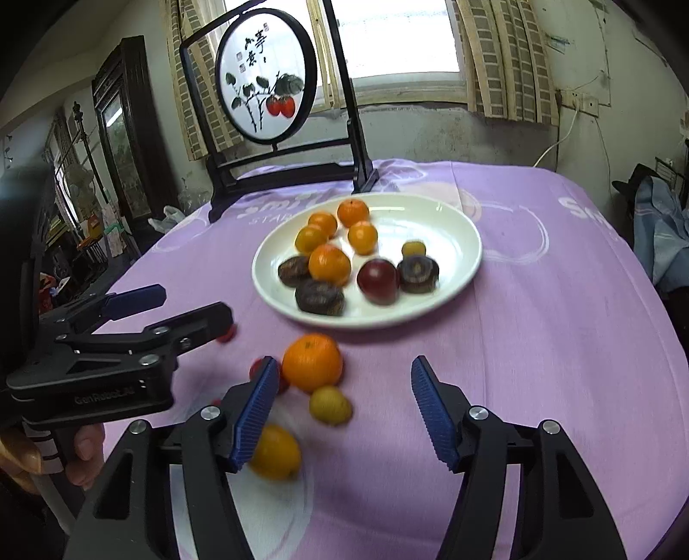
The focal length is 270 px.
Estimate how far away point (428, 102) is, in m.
0.783
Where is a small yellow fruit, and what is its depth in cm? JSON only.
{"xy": [328, 405], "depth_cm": 16.6}
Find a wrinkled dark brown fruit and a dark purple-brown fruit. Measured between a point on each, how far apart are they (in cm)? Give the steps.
Wrinkled dark brown fruit: pixel (321, 298), depth: about 22.4 cm
Dark purple-brown fruit: pixel (377, 278), depth: about 22.6 cm
Offset across the image: about 5.0 cm
Depth offset = 22.6 - 22.4 = 0.2 cm
Straight-line distance = sqrt(offset across the image^2 + depth offset^2) = sqrt(5.0^2 + 0.2^2) = 5.0 cm
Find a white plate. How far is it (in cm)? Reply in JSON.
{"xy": [403, 218], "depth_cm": 35.0}
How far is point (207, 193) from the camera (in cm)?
136.5
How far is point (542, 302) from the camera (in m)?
0.205
